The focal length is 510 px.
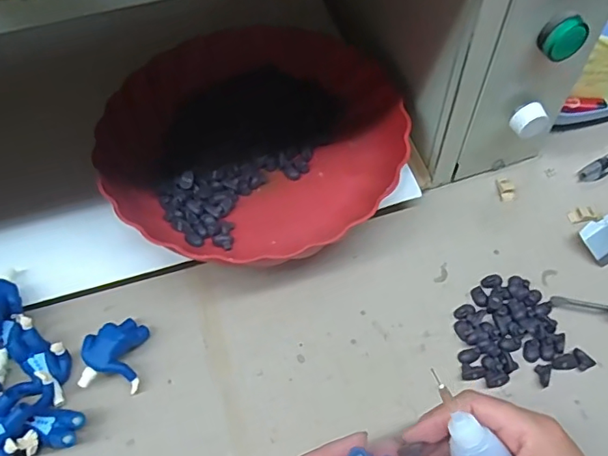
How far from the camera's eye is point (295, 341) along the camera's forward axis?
0.383 meters

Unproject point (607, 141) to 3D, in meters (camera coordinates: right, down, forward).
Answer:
(0.283, -0.080, 0.482)

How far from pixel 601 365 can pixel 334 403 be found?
0.197m

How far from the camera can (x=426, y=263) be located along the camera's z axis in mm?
417

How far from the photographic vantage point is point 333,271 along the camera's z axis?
41.5cm

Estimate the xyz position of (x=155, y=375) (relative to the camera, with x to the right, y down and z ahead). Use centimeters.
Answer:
(-11.0, 10.9, 37.3)

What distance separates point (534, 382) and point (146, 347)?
0.943 feet

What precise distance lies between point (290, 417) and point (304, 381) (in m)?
0.028

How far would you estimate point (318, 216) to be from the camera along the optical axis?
42.6cm

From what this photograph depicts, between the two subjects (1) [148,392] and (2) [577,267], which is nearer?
(1) [148,392]

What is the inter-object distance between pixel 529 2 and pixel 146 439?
38.1 centimetres

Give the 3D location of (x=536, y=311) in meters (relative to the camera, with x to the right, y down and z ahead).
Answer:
(0.176, 0.064, 0.382)

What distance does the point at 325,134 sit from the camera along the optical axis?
45.9 cm

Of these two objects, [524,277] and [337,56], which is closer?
[524,277]

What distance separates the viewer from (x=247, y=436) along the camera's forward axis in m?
0.347

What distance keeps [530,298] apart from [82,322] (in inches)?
13.75

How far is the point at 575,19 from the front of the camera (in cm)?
33.8

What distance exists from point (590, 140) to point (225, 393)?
0.403m

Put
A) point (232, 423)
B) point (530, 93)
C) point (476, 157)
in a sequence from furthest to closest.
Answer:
1. point (476, 157)
2. point (530, 93)
3. point (232, 423)

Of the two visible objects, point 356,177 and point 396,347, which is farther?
point 356,177

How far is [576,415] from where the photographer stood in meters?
0.345

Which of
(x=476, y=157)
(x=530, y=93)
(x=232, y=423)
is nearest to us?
(x=232, y=423)

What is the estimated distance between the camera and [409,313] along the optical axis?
1.285 ft
